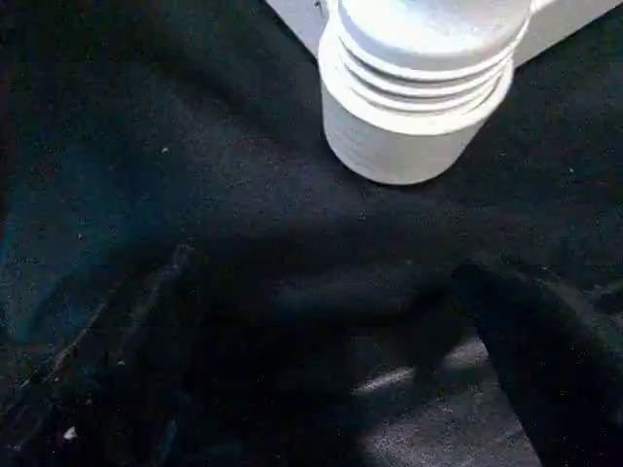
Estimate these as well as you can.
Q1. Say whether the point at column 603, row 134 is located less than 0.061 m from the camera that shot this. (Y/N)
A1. N

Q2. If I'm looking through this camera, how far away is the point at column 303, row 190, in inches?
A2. That's 5.8 in.

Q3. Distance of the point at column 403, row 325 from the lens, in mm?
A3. 130 mm.

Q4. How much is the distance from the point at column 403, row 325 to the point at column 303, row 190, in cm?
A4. Looks like 6.1 cm.

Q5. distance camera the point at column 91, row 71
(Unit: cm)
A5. I'd estimate 16.7 cm.

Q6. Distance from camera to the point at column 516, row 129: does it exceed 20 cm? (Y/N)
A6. N

